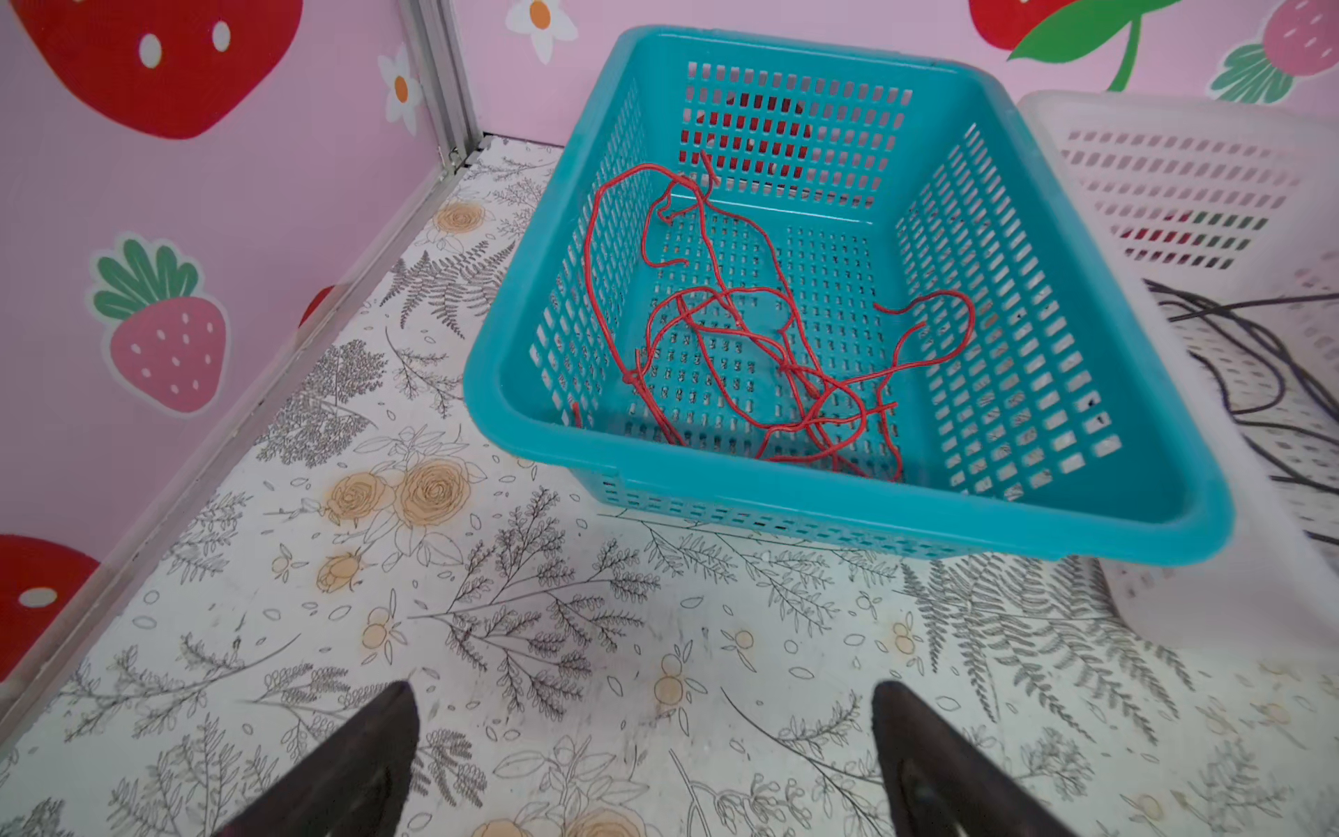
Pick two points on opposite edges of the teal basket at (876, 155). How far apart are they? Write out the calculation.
Real span ≈ 26.2 cm
Edges: (517, 251), (1145, 339)
Span in the image = √((1145 − 517)² + (339 − 251)²) = 634 px
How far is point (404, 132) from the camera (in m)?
0.432
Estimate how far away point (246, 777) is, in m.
0.189
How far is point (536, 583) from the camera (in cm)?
23.5
